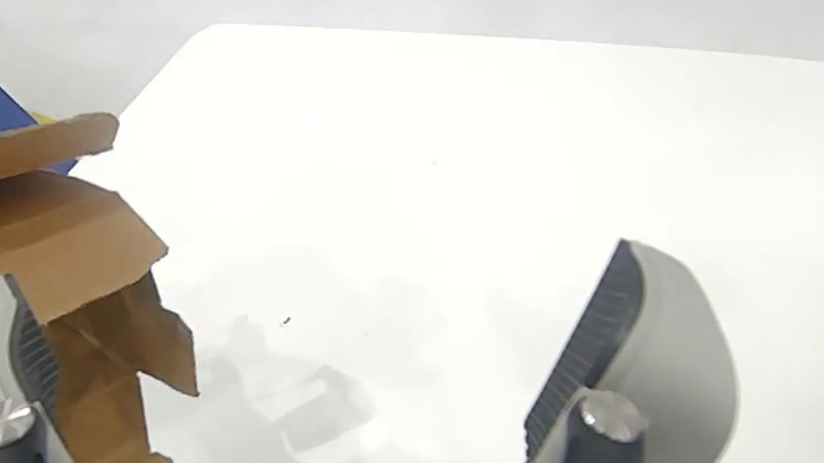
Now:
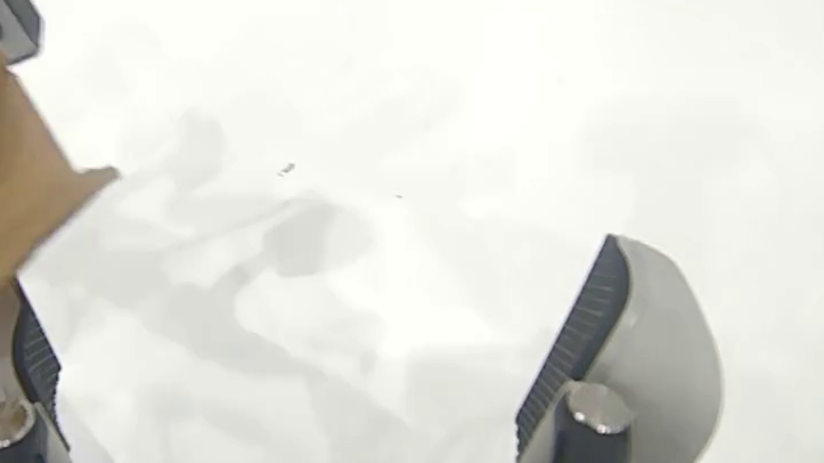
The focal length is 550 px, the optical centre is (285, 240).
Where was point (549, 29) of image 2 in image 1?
[455, 221]
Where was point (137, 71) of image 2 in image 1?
[170, 260]
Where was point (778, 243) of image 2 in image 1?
hidden
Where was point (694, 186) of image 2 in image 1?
[556, 318]
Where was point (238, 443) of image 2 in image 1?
out of view
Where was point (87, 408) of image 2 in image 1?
out of view
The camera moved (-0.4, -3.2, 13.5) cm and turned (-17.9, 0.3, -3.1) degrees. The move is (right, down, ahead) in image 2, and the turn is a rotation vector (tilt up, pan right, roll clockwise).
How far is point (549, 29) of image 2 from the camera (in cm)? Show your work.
Match in image 1: (455, 221)
Lens distortion: small
Corrected for the turn = (455, 221) rotated by (17.9, -0.3, 3.1) degrees = (468, 51)
Disparity in x = 468 − 549 = -81 px
Pixels from centre = 468 − 285 = 183 px
Depth = (focal length × move right − pixels from centre × move ahead) / disparity = (550 × (-0.4) − 183 × 13.5) / (-81) = (-220 − 2470.5) / (-81) = -2690.5 / (-81) = 33.2 cm
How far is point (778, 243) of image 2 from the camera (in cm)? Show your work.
Match in image 1: hidden, so can't triangulate
Depth ≈ 24.6 cm
